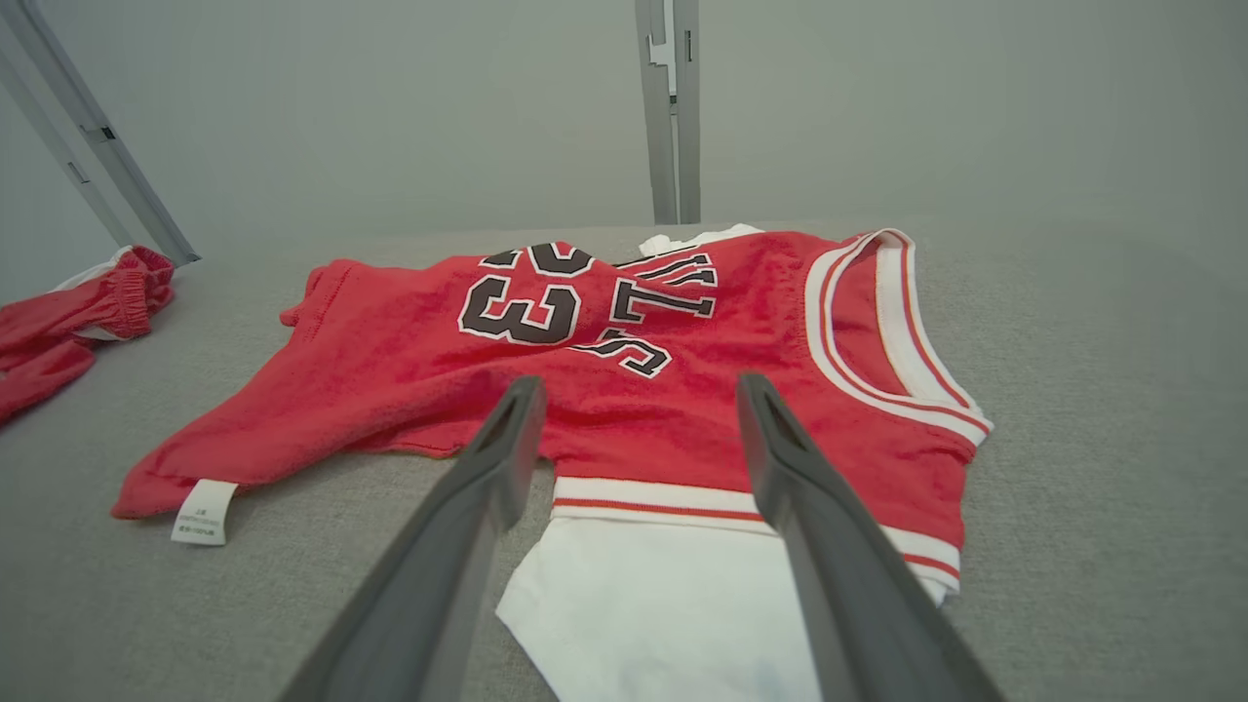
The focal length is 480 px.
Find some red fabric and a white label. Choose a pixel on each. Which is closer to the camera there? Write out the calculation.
Red fabric: pixel (114, 300), depth ≈ 38.4 cm
White label: pixel (201, 515), depth ≈ 22.8 cm
Comparison: 22.8 < 38.4
Closer: white label
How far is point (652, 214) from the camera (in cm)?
76.9
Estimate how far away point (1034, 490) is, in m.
0.201
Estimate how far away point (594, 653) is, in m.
0.174
